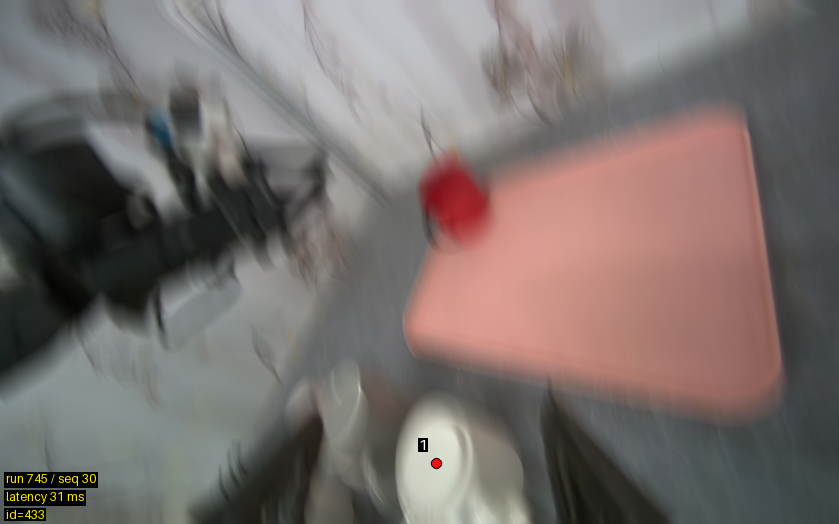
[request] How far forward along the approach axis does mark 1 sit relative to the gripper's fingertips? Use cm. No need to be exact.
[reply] About 8 centimeters.
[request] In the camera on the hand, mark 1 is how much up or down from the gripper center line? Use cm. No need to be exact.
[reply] Down 16 centimeters.
